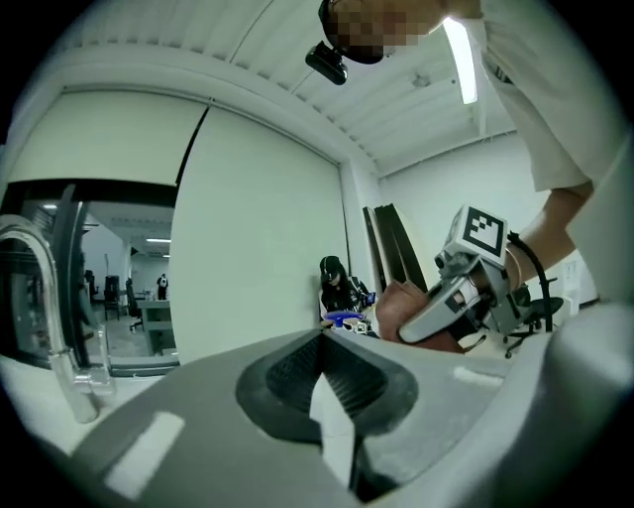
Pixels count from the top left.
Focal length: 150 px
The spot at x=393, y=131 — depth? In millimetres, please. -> 1676 mm, roughly.
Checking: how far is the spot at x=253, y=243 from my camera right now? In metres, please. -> I'd estimate 1.011 m.
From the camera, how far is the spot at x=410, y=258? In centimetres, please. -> Somewhere near 147.1 cm.
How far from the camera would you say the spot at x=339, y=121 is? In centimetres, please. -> Depth: 155.9 cm.
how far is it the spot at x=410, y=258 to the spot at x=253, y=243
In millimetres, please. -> Just about 1541 mm.
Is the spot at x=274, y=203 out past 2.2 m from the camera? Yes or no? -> no
